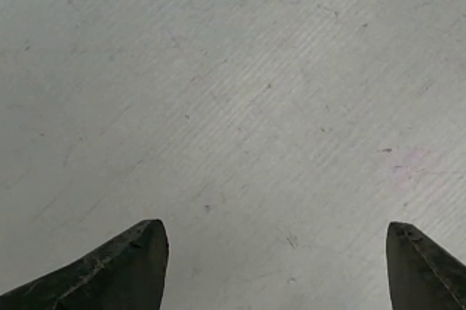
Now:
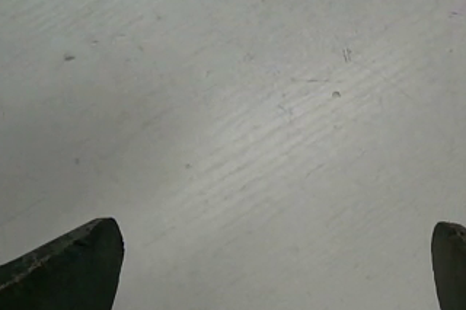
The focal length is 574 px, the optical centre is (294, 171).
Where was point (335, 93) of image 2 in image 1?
[290, 280]
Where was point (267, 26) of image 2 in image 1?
[206, 239]
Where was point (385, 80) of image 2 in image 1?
[340, 254]
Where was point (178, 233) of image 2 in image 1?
out of view
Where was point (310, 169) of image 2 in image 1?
out of view
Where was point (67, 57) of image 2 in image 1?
out of view
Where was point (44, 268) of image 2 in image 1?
on the gripper
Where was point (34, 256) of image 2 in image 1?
on the gripper
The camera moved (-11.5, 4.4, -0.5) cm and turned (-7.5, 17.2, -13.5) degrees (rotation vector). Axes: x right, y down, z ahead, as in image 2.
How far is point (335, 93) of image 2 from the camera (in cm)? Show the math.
Match in image 1: (290, 280)
Lens distortion: small
Without the rotation = (290, 280) rotated by (7.5, -17.2, 13.5) degrees = (97, 183)
Disparity in x = 97 − 335 = -238 px
Pixels from centre = 97 − 294 = -197 px
Depth = (focal length × move right − pixels from centre × move ahead) ÷ disparity = (574 × (-11.5) − (-197) × (-0.5)) ÷ (-238) = (-6601 − 98.5) ÷ (-238) = -6699.5 ÷ (-238) = 28.1 cm
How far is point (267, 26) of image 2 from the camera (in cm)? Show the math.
Match in image 1: (206, 239)
Lens distortion: small
Without the rotation = (206, 239) rotated by (7.5, -17.2, 13.5) degrees = (11, 120)
Disparity in x = 11 − 267 = -256 px
Pixels from centre = 11 − 294 = -283 px
Depth = (focal length × move right − pixels from centre × move ahead) ÷ disparity = (574 × (-11.5) − (-283) × (-0.5)) ÷ (-256) = (-6601 − 141.5) ÷ (-256) = -6742.5 ÷ (-256) = 26.3 cm
